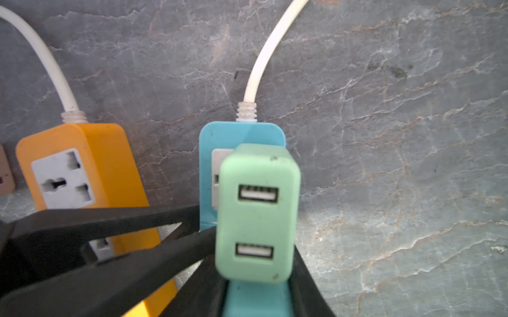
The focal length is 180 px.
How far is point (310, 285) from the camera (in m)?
0.07
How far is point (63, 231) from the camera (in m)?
0.08
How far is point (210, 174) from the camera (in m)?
0.10
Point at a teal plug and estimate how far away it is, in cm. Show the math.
Location: (260, 176)
Opposite edges: (218, 209), (296, 216)
Size in the image = √((296 − 218)² + (216 − 209)²) = 78 px
Physical size ≈ 2.4 cm
Distance from the camera = focal length × physical size / size in the image = 180 × 2.4 / 78 = 5.5 cm
